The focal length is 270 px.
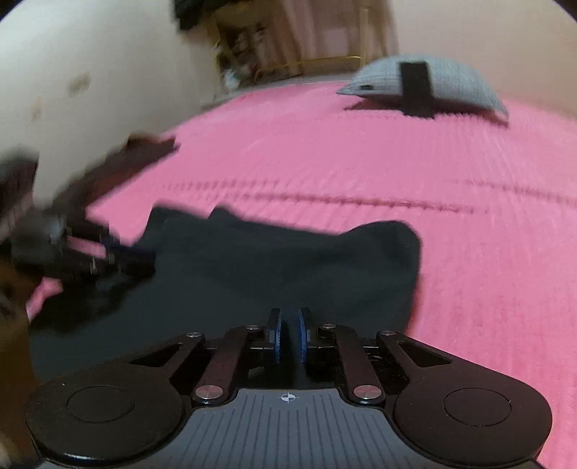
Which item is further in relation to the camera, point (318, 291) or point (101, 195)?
point (101, 195)

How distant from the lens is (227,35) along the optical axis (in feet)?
5.46

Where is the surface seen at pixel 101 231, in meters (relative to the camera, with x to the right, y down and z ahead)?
(-0.178, -0.020, 0.221)

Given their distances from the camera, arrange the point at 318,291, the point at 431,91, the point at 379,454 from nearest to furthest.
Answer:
the point at 379,454 < the point at 318,291 < the point at 431,91

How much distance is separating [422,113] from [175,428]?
67.4 cm

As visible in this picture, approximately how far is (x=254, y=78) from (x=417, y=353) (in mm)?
2431

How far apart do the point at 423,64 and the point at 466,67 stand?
0.12 meters

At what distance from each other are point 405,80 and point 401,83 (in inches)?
0.60

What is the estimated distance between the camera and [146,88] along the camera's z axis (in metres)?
1.49

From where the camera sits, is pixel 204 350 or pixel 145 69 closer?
pixel 204 350

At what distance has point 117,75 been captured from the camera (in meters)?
1.30

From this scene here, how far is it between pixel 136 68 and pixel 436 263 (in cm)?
208.0

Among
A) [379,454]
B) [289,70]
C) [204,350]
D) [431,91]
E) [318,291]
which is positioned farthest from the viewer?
[289,70]

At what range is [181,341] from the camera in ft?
0.28

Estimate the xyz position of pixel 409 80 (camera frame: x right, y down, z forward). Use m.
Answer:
(0.298, -0.410, 0.505)

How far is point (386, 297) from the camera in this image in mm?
150

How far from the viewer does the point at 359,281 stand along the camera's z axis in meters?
0.16

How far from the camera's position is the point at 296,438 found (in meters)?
0.04

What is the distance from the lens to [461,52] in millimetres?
748

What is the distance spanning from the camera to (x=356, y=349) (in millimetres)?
81

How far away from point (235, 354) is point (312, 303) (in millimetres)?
87

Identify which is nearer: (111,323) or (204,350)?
(204,350)

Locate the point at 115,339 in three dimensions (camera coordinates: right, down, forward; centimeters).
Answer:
(-12.7, 6.6, 17.0)
